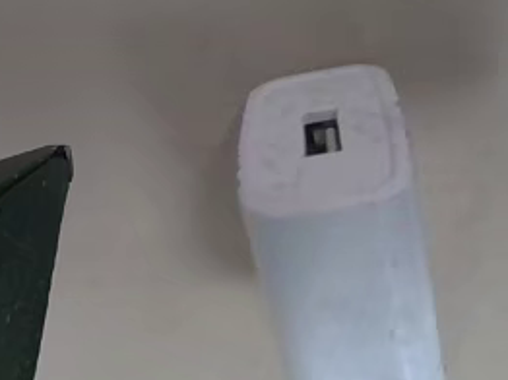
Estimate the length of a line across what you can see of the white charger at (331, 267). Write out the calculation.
Physical size ≈ 2.1 cm
Endpoints: (263, 279), (425, 252)
Size in the image = √((425 − 263)² + (279 − 252)²) = 164 px
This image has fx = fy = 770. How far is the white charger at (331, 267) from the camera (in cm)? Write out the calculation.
Depth = focal length × physical size / size in the image = 770 × 2.1 / 164 = 9.9 cm
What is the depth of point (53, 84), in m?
0.120
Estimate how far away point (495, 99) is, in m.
0.119
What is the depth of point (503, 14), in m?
0.113
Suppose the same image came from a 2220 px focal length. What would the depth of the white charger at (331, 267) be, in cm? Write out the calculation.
Depth = focal length × physical size / size in the image = 2220 × 2.1 / 164 = 28.4 cm
